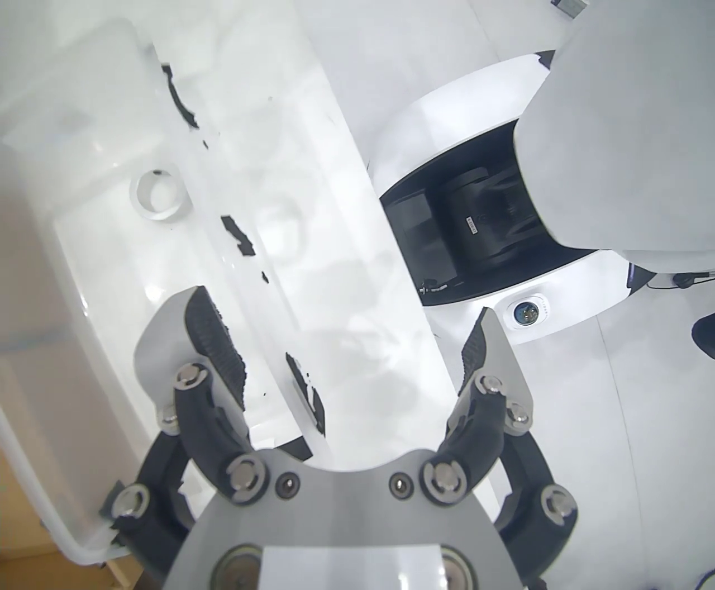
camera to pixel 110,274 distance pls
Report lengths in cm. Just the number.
23.2
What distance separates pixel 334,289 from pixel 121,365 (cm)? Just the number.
20.9
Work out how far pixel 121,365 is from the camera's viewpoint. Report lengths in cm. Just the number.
23.7
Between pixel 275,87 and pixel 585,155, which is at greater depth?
pixel 275,87
